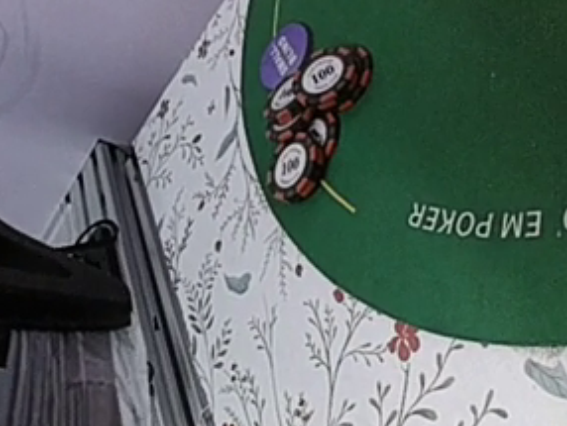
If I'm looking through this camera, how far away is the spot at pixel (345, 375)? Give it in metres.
0.313 m
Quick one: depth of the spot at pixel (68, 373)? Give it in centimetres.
11.7 cm
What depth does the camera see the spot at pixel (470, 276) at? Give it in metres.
0.275 m
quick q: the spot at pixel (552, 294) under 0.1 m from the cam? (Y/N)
N
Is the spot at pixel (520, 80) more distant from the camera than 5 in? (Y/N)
Y
